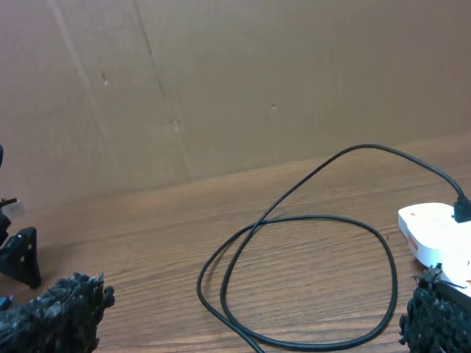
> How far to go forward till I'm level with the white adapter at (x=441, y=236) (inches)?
6.7 in
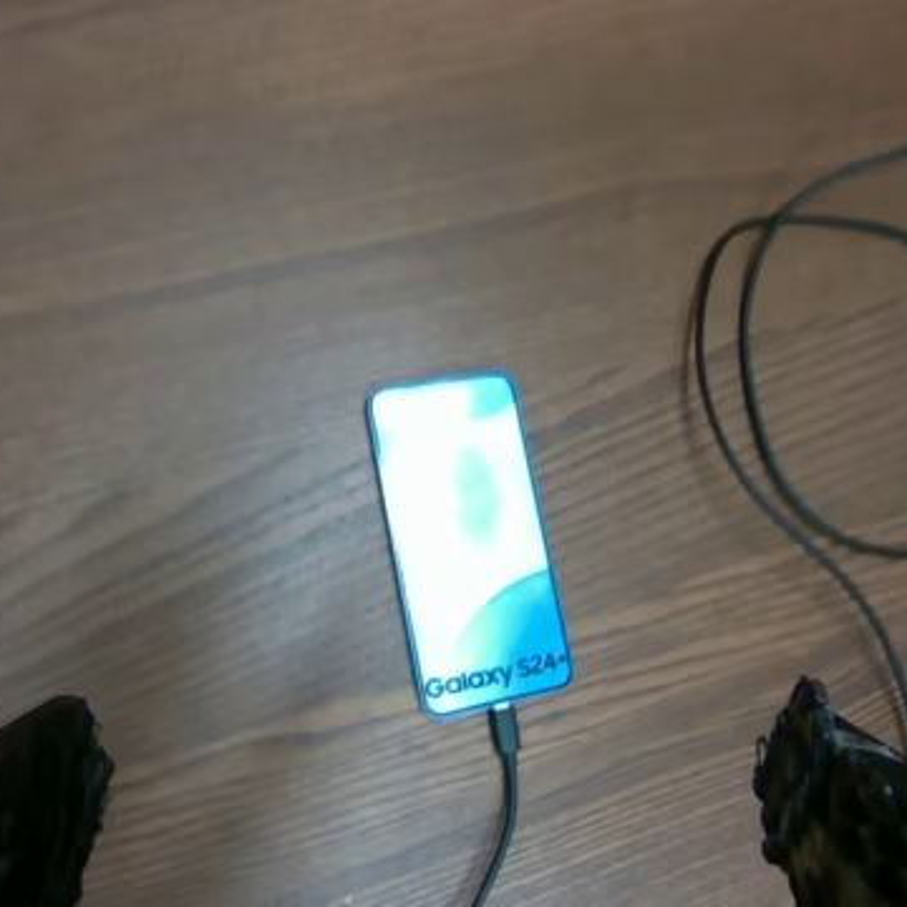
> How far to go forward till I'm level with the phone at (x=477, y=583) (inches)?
10.0 in
